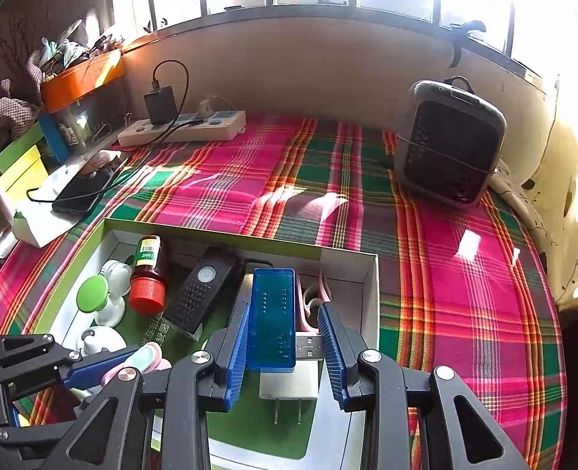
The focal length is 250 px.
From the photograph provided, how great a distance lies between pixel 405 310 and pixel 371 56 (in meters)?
0.381

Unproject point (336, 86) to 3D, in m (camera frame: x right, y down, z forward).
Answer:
(0.082, -0.258, 0.371)

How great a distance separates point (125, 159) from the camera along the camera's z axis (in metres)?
0.332

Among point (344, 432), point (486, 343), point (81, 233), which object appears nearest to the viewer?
point (344, 432)

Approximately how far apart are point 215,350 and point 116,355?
0.082m

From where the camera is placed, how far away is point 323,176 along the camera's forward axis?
288mm

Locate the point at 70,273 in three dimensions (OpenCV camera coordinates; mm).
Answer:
(-189, 30, 151)

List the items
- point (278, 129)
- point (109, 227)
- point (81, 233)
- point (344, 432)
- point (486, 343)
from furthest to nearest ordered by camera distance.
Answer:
point (278, 129) → point (81, 233) → point (109, 227) → point (486, 343) → point (344, 432)

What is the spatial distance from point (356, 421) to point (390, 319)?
78mm

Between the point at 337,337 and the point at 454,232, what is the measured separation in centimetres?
21.5

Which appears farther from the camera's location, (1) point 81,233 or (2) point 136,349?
(1) point 81,233

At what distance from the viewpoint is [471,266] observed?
0.194 m

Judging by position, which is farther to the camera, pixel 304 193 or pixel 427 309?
pixel 304 193

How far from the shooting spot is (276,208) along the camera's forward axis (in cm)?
24.3

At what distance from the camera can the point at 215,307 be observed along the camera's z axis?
16.9 cm

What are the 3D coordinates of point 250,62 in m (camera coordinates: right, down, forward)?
(-0.069, -0.319, 0.374)

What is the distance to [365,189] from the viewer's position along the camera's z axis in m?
0.272

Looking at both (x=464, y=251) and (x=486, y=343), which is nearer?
(x=486, y=343)

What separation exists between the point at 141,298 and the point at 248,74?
425 mm

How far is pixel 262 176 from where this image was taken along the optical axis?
0.286 meters

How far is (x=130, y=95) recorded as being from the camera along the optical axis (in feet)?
1.545

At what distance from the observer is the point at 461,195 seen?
0.746 feet

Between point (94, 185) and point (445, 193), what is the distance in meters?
0.457
